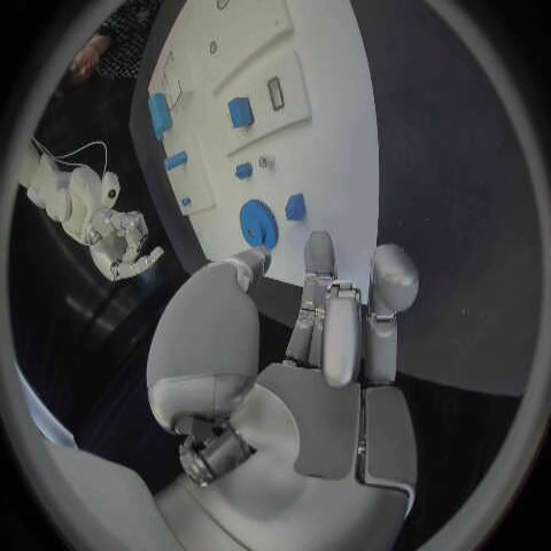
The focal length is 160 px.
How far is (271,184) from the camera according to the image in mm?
168

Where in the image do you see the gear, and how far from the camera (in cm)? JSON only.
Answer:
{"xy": [256, 222], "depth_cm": 19.4}

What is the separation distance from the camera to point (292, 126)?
0.118 meters

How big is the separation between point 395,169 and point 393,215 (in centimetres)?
3.3

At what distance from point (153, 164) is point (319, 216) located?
0.516 metres

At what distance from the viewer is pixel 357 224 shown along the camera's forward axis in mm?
134

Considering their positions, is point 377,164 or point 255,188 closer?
point 377,164

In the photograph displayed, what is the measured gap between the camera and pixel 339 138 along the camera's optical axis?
0.102 meters

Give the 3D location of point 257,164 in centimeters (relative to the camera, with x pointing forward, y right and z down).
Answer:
(16.3, -2.2, -10.2)

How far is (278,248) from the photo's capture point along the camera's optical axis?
0.220 metres

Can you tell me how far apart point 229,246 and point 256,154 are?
17.0 cm

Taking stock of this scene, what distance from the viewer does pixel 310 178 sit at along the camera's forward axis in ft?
0.453

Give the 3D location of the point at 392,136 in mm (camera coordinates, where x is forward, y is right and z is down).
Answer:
(79, 85, -83)

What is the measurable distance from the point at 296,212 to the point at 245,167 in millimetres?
78

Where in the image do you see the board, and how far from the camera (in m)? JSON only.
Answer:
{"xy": [334, 139], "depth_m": 0.105}

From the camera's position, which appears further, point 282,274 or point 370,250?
point 282,274

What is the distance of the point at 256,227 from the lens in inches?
7.71

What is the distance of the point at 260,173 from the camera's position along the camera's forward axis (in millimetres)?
168

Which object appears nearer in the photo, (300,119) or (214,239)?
(300,119)
